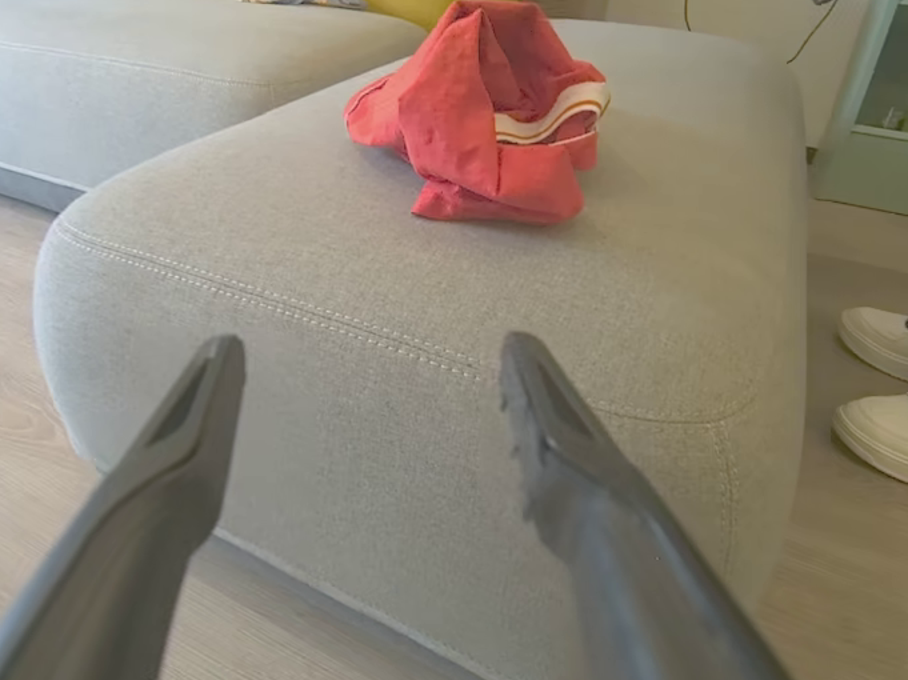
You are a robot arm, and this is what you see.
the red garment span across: 5.8 in
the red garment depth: 16.1 in
